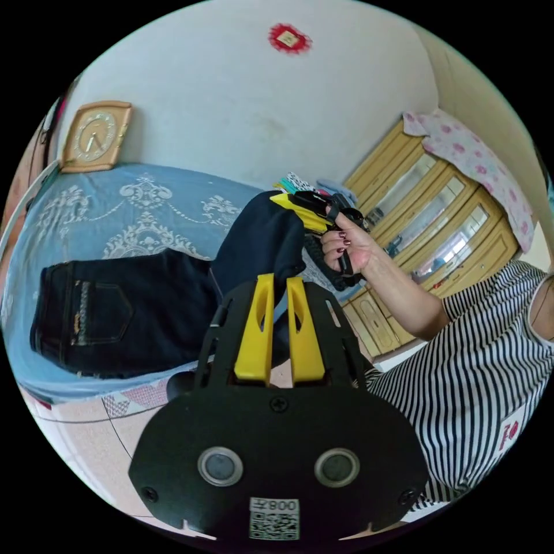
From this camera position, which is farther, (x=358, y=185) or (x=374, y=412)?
(x=358, y=185)

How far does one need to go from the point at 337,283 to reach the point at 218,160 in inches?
56.65

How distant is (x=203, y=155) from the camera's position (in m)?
1.012

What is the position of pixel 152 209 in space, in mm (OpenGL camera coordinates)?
(-664, 384, -644)

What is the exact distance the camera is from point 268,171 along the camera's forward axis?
1439 millimetres

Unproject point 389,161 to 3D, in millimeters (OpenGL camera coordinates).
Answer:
(1429, 1576, -1447)

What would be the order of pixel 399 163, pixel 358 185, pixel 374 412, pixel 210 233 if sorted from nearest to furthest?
pixel 374 412, pixel 210 233, pixel 399 163, pixel 358 185

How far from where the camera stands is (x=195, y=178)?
1.033 meters

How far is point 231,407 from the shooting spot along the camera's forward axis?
46mm

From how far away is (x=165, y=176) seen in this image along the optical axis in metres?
0.840

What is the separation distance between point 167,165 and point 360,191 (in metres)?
2.292

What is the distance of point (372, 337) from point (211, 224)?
2.698 m

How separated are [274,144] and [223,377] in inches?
68.87

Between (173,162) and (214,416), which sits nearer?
(214,416)

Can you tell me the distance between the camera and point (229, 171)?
1.269m

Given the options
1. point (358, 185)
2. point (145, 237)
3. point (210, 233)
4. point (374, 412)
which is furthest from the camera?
point (358, 185)

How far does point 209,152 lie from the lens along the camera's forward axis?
1.012 meters

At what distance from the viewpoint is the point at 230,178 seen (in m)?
1.330

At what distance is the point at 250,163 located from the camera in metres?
1.278

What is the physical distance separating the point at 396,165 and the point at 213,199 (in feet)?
7.155

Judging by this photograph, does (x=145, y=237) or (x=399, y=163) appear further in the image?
(x=399, y=163)

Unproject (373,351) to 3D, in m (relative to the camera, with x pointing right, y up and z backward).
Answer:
(1.594, -1.146, -2.320)

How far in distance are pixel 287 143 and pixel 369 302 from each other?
2.317 meters
